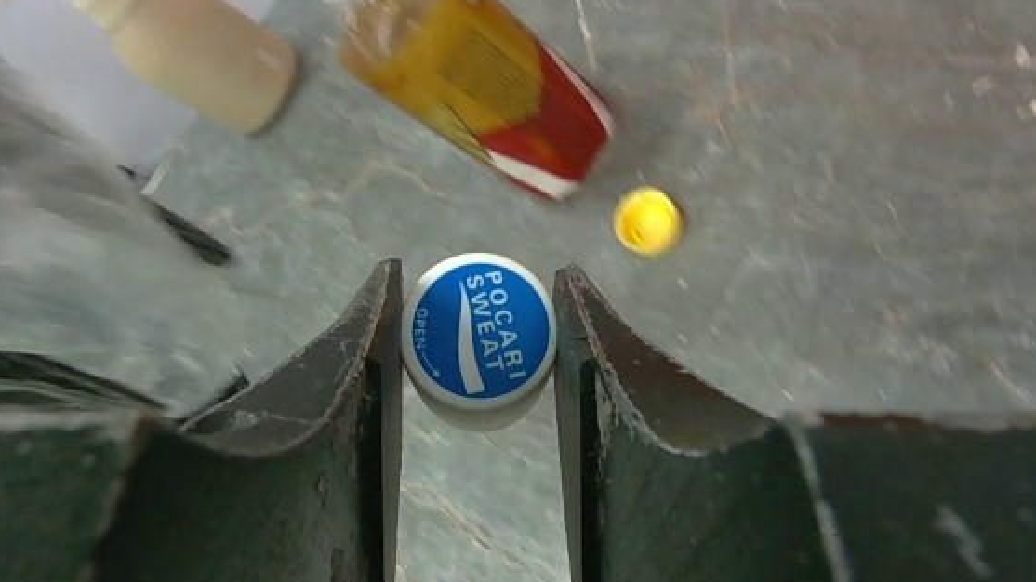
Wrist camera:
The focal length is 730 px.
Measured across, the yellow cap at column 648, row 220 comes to 0.034 m.
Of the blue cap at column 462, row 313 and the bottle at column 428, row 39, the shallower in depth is the blue cap.
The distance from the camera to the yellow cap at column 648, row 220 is 0.353 m.
